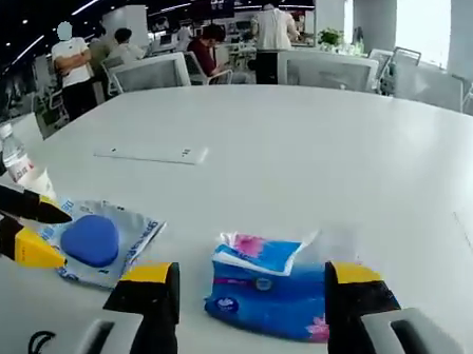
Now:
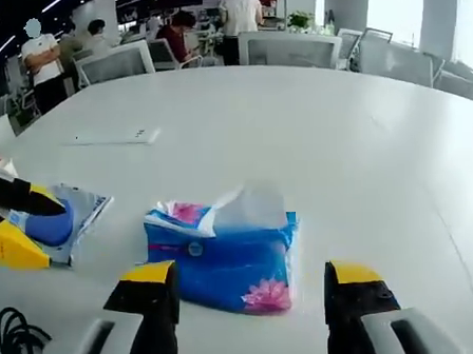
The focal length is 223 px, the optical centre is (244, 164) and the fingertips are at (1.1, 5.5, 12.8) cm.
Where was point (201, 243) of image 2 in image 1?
[270, 279]
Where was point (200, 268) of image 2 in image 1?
[266, 301]
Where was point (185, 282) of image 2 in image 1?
[249, 313]
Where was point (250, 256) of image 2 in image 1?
[316, 291]
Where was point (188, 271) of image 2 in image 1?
[254, 303]
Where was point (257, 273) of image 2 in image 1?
[320, 306]
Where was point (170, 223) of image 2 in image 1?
[240, 260]
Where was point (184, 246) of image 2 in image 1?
[251, 280]
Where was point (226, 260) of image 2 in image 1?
[293, 294]
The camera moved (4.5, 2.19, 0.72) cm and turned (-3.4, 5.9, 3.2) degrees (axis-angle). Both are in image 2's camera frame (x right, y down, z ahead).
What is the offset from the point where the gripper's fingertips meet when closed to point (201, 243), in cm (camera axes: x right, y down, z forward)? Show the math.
In image 1: (270, 279)
Lens distortion: too large to triangulate
Estimated depth ≈ 17.2 cm
Right of the camera ≈ -3.6 cm
Down from the camera ≈ 6.5 cm
Offset = (right, down, depth) − fingertips = (-3.6, 6.5, 17.2) − (1.1, 5.5, 12.8) = (-4.7, 1.0, 4.4) cm
If I closed now, would that point be between the fingertips? no
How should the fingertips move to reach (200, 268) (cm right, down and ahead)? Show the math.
In image 1: (266, 301)
Lens distortion: too large to triangulate
Estimated depth ≈ 17.0 cm
Right of the camera ≈ -3.7 cm
Down from the camera ≈ 8.7 cm
Offset = (right, down, depth) − fingertips = (-3.7, 8.7, 17.0) − (1.1, 5.5, 12.8) = (-4.8, 3.2, 4.2) cm
If I closed now, would that point be between the fingertips? no
